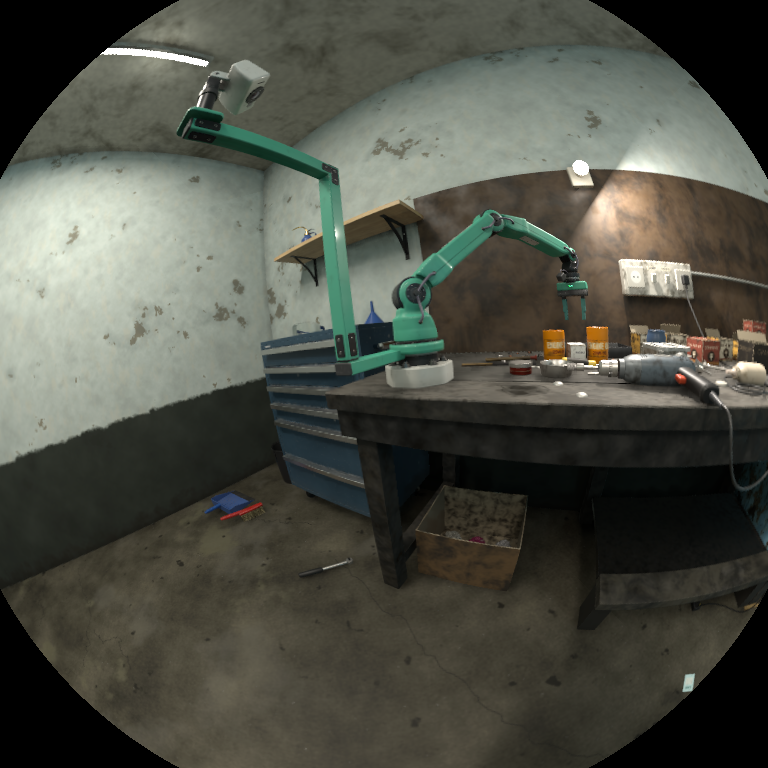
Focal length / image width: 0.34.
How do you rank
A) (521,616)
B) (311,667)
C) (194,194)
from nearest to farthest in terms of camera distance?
1. (311,667)
2. (521,616)
3. (194,194)

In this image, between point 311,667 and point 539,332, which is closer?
point 311,667

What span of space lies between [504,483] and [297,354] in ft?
3.891

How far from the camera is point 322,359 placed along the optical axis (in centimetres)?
101.7

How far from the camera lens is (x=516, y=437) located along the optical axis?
0.435 metres

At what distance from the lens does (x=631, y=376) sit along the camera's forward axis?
1.205ft

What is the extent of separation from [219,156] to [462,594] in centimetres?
308.0

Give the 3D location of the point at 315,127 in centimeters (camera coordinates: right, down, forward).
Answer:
(-50.9, -190.4, 123.3)

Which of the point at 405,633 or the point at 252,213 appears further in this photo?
the point at 252,213

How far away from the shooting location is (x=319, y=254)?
1451 mm

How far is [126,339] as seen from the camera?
3.333ft

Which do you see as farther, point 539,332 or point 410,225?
point 410,225

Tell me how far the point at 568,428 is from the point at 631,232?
0.981m

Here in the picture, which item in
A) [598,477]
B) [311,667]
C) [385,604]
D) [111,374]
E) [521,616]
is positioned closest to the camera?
[311,667]

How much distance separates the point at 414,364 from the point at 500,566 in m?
0.740

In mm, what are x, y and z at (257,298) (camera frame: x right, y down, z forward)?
(-991, -670, 1818)

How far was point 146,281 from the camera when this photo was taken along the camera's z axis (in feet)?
3.537

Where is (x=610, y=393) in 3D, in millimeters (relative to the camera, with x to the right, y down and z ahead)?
(422, 18, 361)

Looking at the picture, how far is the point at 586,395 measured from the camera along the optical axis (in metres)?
0.372

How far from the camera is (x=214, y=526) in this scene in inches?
45.87

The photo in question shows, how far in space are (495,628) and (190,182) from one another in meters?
2.982

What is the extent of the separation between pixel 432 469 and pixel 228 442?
1.426 meters

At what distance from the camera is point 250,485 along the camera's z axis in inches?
64.73
